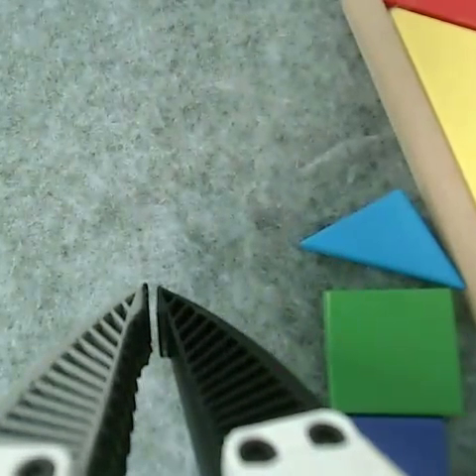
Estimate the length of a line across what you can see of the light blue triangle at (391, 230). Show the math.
True span: about 2.4 cm
Endpoints: (381, 268), (402, 190)
Span in pixels = sqrt((402 - 381)^2 + (268 - 190)^2) = 81 px
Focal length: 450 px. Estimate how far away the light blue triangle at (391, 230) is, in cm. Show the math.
Depth = focal length * true span / span in pixels = 450 * 2.4 / 81 = 13.3 cm
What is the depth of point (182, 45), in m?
0.165
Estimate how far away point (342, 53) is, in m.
0.151
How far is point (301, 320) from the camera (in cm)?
14.1
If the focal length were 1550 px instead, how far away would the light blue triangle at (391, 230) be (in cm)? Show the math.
Depth = focal length * true span / span in pixels = 1550 * 2.4 / 81 = 45.9 cm
